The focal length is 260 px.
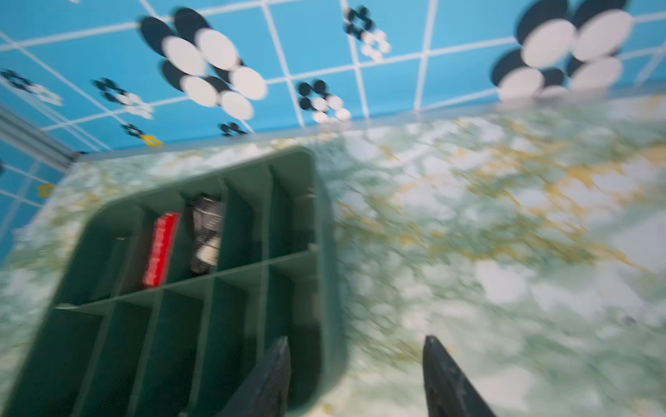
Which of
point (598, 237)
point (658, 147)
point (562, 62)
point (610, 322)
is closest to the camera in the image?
point (610, 322)

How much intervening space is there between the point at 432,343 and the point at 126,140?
717 millimetres

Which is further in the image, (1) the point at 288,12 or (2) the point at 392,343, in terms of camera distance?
(1) the point at 288,12

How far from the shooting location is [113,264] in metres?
0.363

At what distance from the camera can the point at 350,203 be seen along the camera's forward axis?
34.8cm

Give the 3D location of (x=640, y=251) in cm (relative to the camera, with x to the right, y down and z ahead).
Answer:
(29.6, 3.9, 22.6)

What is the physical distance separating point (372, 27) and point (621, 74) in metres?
0.338

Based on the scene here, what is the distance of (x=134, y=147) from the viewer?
608 millimetres

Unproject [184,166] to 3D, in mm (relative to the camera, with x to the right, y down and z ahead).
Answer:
(-267, -72, 495)

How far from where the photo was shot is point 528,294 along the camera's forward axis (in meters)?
0.240

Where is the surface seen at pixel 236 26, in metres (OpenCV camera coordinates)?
(-0.128, -0.229, 0.354)

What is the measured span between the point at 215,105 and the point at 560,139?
0.528 metres

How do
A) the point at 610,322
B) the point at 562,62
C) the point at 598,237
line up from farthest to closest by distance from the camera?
the point at 562,62, the point at 598,237, the point at 610,322

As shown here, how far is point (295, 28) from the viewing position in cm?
34.4

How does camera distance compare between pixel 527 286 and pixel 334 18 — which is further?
pixel 334 18

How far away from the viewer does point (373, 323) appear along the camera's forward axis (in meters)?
0.273

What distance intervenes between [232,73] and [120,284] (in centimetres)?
30.7

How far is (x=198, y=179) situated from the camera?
32.9 centimetres

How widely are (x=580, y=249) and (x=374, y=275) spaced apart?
0.209 meters

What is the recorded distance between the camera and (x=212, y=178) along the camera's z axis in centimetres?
32.5

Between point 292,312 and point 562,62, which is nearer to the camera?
point 292,312

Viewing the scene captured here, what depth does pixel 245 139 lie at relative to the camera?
1.682ft

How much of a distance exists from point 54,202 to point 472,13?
0.792m
